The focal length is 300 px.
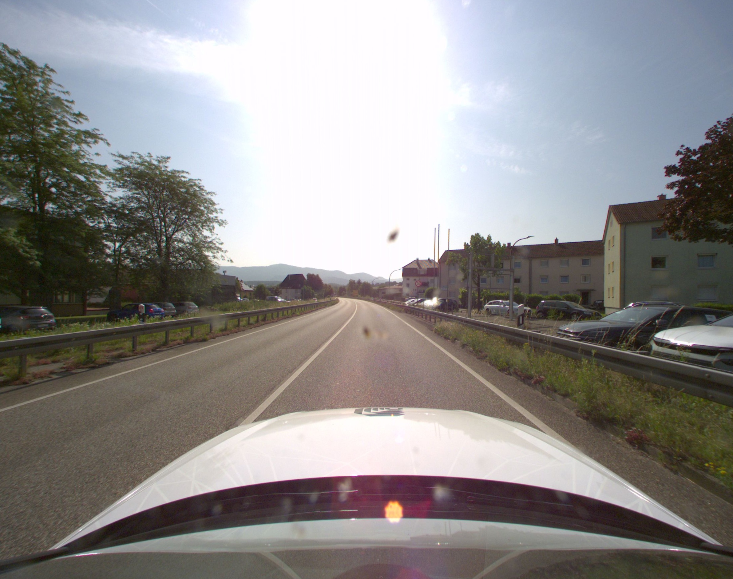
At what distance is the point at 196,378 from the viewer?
582 cm

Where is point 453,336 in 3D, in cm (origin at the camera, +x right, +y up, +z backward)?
(287, -153, -972)

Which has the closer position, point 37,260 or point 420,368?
point 420,368

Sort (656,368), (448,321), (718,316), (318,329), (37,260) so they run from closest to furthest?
(656,368) → (718,316) → (448,321) → (318,329) → (37,260)

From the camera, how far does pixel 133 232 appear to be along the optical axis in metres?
27.5

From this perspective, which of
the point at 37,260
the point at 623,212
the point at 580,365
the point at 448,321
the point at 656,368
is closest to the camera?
the point at 656,368

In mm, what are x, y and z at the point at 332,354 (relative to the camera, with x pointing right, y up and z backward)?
(-871, -1698, -7823)

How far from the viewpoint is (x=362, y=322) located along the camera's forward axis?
17727 millimetres

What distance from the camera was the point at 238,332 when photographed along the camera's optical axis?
13443 mm

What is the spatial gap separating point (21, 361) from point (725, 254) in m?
40.6

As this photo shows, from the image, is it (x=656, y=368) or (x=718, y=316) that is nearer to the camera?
(x=656, y=368)

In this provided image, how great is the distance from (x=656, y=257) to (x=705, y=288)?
5517 millimetres

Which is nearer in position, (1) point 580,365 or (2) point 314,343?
(1) point 580,365

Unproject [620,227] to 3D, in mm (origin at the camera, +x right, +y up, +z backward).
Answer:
(23790, 5679, -27264)

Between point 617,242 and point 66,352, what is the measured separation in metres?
39.2

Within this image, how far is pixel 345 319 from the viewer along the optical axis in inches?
790

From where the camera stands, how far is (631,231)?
26468 mm

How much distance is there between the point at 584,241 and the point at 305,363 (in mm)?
58334

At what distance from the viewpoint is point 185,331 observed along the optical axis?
1345 centimetres

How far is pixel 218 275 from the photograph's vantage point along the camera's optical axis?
37.6 m

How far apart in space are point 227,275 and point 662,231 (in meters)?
48.7

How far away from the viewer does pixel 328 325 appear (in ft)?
52.4

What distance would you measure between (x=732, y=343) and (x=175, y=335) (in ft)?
46.8
